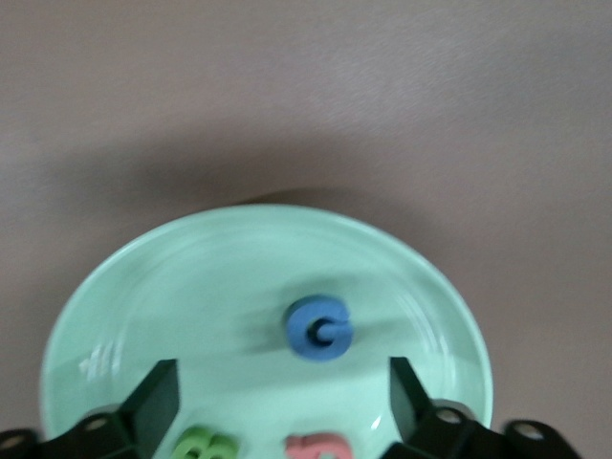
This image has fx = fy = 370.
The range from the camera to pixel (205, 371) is 18.4 cm.
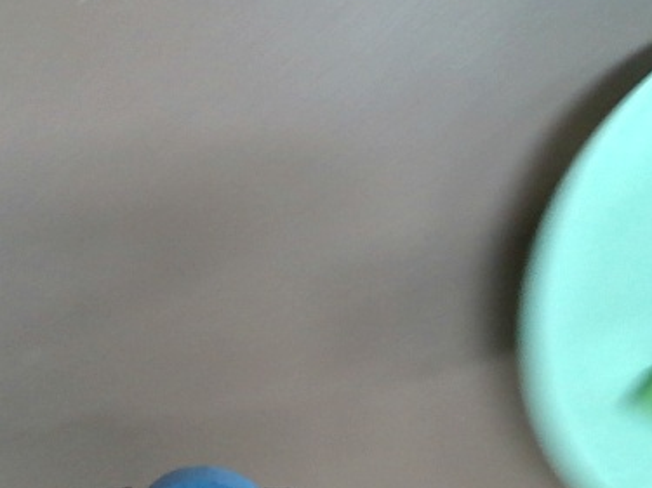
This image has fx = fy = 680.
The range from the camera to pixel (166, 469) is 24.7 cm.
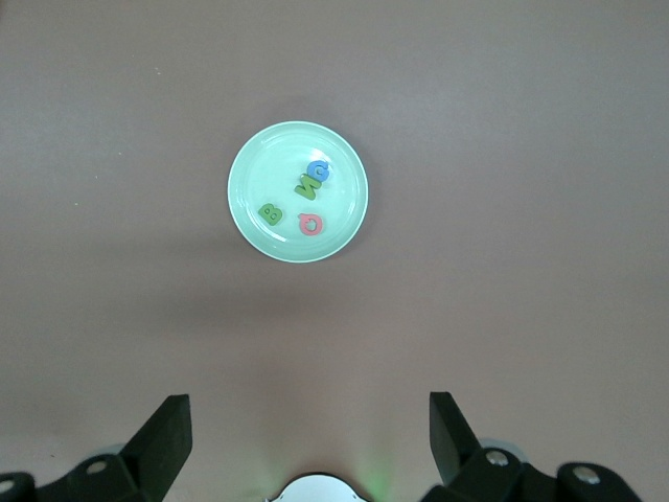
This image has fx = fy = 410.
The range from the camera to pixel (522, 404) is 65.9 cm.
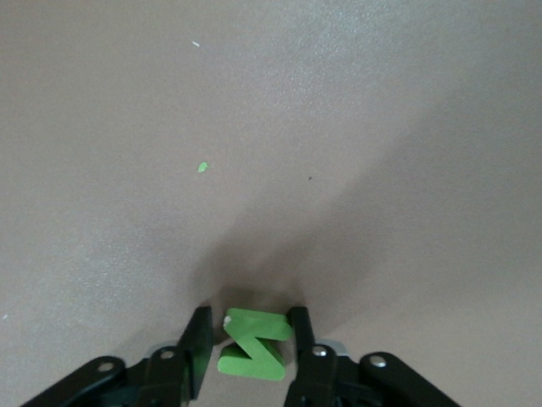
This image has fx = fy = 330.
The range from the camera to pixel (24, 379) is 16.3 cm.
